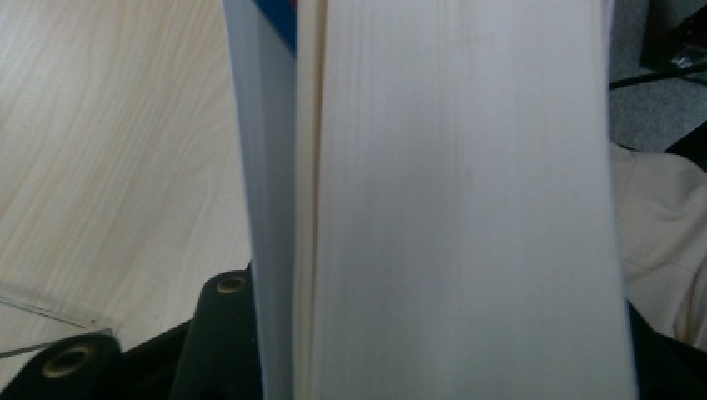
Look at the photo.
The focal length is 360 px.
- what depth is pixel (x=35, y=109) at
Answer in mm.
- 287 mm.
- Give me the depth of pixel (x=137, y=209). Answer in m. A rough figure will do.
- 0.27 m.
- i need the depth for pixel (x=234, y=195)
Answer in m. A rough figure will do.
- 0.28 m.
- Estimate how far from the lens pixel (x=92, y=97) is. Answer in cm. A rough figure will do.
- 29 cm.
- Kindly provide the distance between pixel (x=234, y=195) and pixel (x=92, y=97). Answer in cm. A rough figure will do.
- 14 cm.
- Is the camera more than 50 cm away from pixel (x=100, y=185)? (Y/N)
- N.
